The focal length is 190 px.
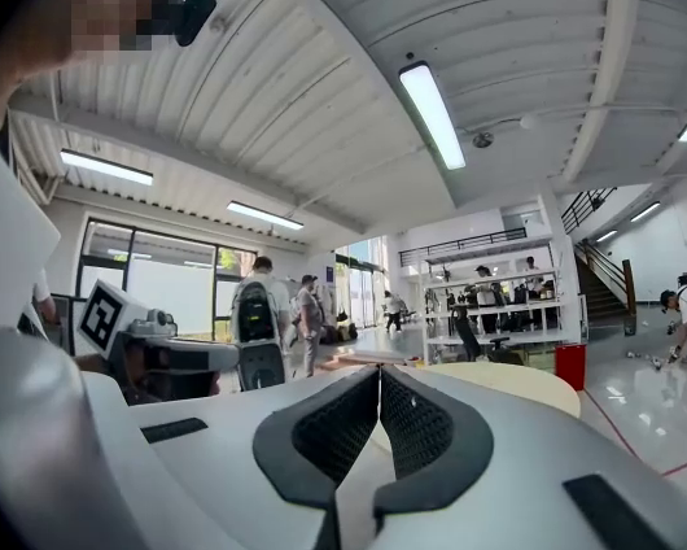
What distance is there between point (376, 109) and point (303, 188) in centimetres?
155.1

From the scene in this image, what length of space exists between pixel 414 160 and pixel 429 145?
1.312ft

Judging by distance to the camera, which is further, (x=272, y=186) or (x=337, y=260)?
(x=337, y=260)

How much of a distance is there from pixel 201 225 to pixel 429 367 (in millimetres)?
4317

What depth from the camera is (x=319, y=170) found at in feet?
7.628

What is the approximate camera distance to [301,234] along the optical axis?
454.5 cm

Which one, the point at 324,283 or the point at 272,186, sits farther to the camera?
the point at 324,283

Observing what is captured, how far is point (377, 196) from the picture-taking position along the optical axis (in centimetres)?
291.0

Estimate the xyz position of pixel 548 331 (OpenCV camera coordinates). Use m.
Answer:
(2.747, 0.807, 1.739)

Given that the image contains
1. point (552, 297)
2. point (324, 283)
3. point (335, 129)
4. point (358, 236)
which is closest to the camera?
point (335, 129)

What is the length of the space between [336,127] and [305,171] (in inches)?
31.71

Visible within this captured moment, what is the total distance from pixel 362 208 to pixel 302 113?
1.969 metres

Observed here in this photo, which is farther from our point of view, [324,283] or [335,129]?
[324,283]

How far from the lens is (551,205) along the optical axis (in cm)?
175.3

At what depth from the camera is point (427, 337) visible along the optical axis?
248.1cm

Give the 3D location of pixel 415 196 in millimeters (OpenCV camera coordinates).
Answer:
(1115, -1258, 2839)

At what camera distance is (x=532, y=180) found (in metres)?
1.954

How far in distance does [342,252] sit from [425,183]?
3585mm

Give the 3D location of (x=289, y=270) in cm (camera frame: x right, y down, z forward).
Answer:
(-135.3, -11.1, 495.0)

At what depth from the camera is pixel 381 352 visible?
386.0cm

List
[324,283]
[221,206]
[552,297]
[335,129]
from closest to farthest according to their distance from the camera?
[335,129], [552,297], [221,206], [324,283]

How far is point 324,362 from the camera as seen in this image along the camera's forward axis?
394.9cm

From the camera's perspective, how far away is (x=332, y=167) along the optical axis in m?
2.270
